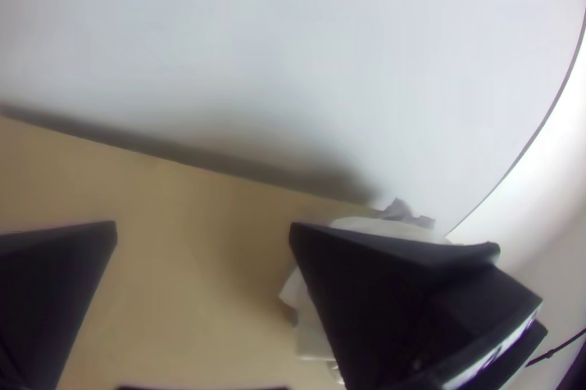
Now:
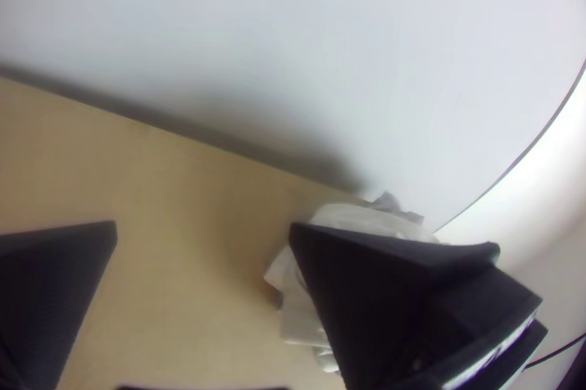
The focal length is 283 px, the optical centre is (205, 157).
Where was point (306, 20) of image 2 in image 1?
[298, 40]
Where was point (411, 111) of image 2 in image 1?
[413, 116]
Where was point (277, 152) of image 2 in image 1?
[286, 171]
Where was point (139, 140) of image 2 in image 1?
[149, 172]
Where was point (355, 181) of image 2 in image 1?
[365, 191]
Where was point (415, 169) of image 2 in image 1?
[424, 172]
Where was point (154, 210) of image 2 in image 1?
[167, 239]
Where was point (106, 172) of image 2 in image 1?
[119, 206]
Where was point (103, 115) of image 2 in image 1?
[112, 151]
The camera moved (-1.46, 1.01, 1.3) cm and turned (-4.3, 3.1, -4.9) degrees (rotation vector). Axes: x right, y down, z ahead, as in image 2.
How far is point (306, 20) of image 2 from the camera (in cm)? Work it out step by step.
Same point in image 1: (298, 40)
Lens distortion: too large to triangulate
Depth ≈ 40.8 cm
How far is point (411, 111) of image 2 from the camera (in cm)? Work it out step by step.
Same point in image 1: (413, 116)
Lens distortion: too large to triangulate
Depth ≈ 45.4 cm
